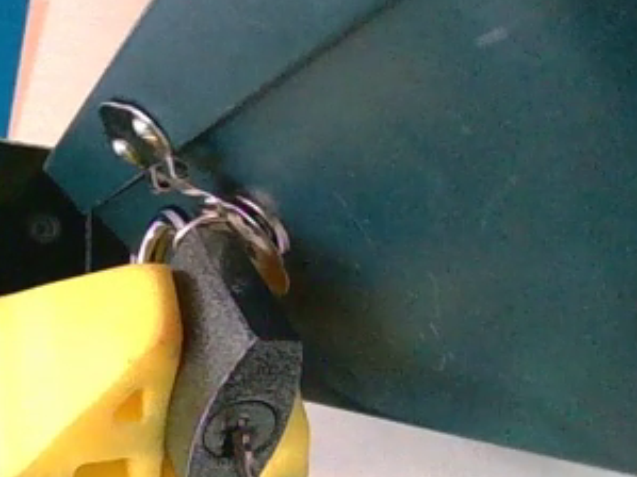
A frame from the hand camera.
Depth of point (160, 367) from the viewer?
A: 12 cm
B: 22 cm
-> A: 12 cm
I need the actual distance from point (64, 448) to point (188, 130), not the on-screen one.
A: 5 cm
B: 1 cm
C: 3 cm
D: 9 cm
-> A: 5 cm
What distance separates point (167, 90) from the camera?
A: 4 cm
B: 11 cm
C: 19 cm
D: 7 cm
-> B: 11 cm
